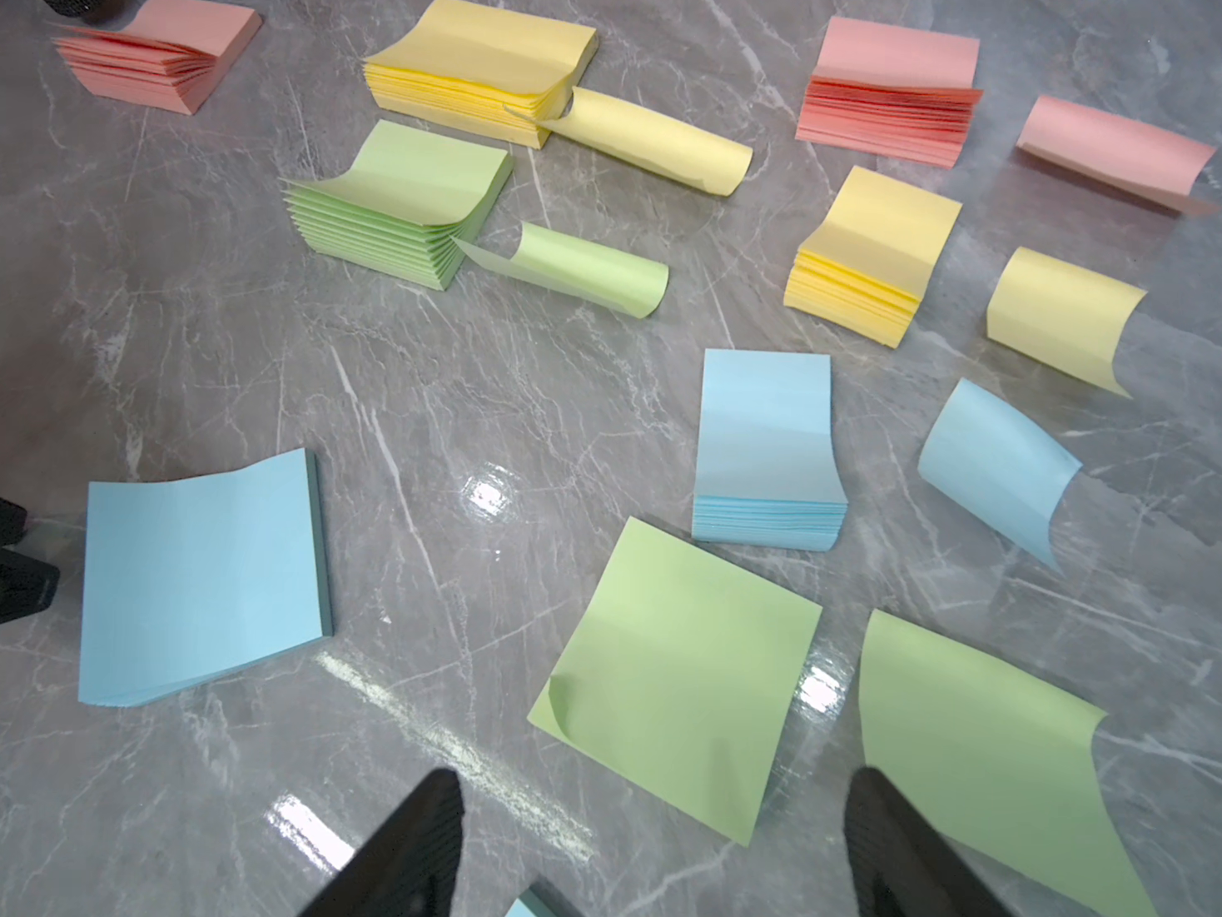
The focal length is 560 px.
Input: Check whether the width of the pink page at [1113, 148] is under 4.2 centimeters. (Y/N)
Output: Y
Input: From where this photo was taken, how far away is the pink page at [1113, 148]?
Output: 25.3 centimeters
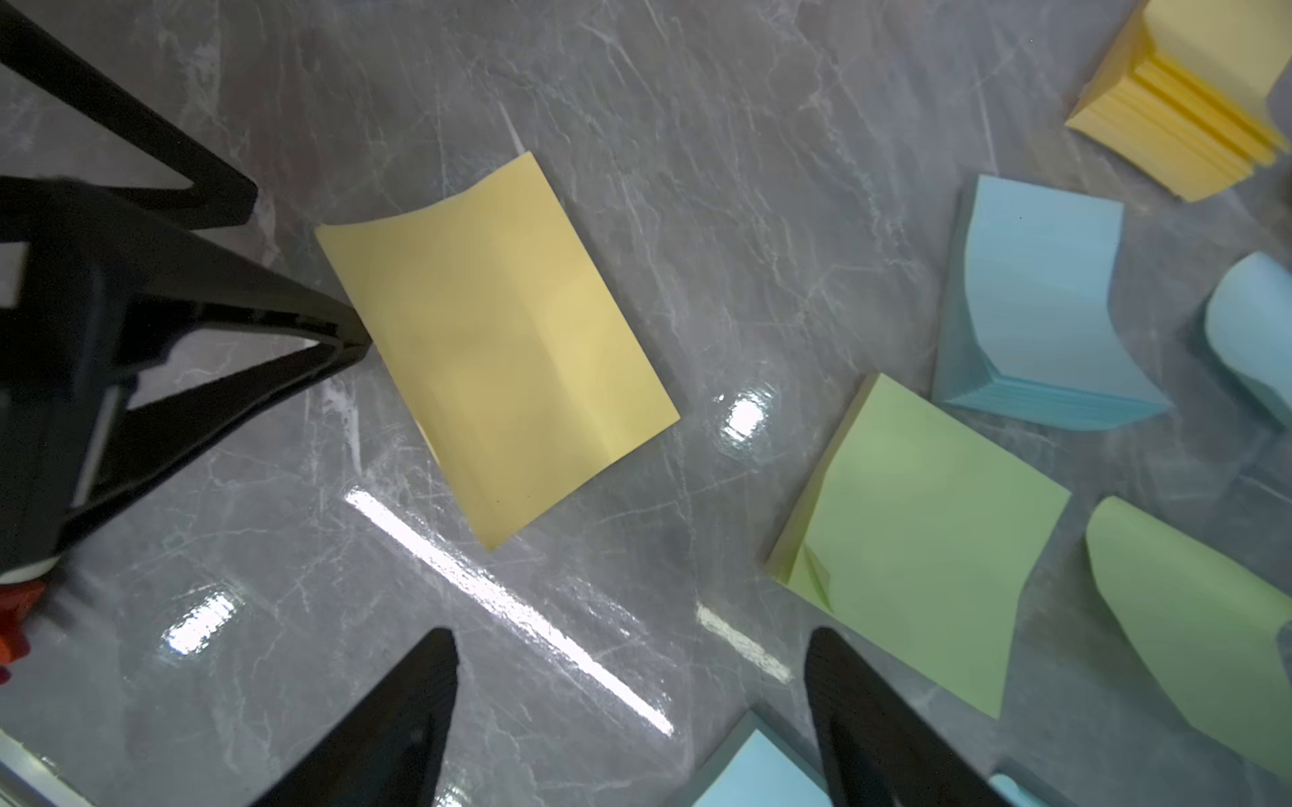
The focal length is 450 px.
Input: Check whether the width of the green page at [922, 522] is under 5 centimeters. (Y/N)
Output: N
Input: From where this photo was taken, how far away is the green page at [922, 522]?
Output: 15.4 centimeters
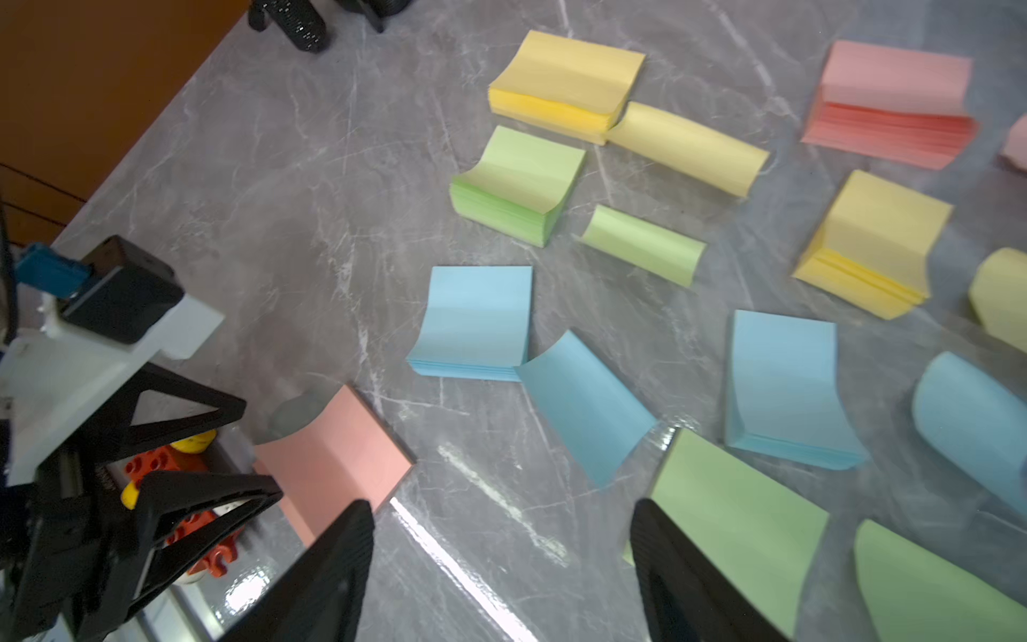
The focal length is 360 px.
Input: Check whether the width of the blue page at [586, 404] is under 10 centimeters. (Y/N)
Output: Y
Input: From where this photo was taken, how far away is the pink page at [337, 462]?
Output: 25.3 centimeters
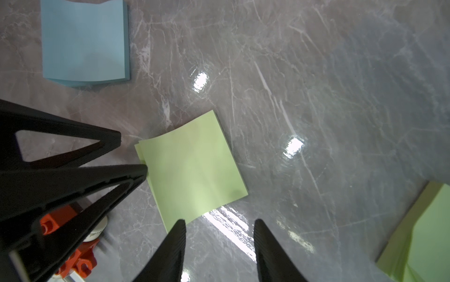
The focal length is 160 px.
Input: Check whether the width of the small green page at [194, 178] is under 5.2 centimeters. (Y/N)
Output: N
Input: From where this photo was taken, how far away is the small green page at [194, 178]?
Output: 14.9 centimeters
